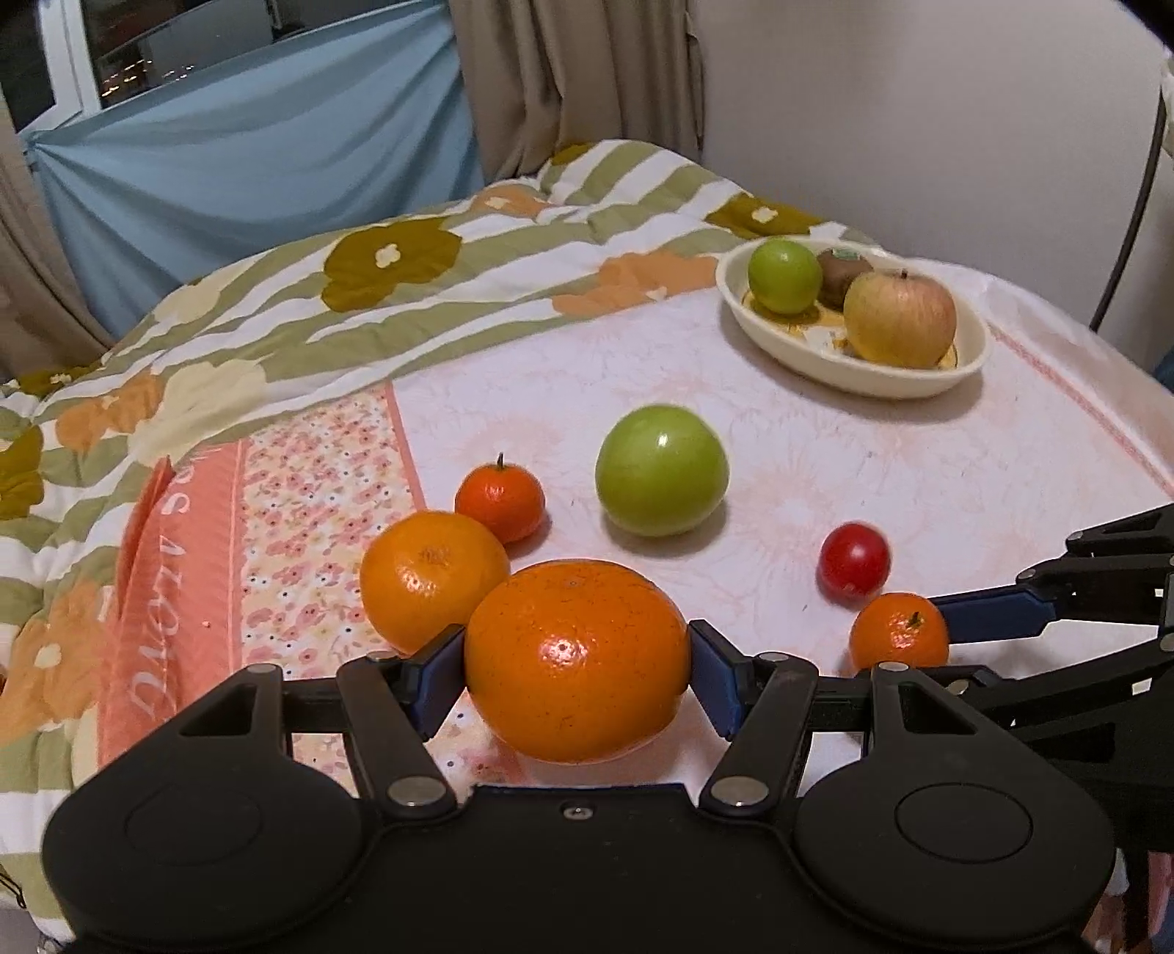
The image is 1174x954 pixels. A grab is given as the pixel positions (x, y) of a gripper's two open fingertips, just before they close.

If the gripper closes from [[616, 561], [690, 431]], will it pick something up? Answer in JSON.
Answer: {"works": true}

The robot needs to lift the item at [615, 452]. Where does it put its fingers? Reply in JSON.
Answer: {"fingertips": [[569, 489], [751, 488]]}

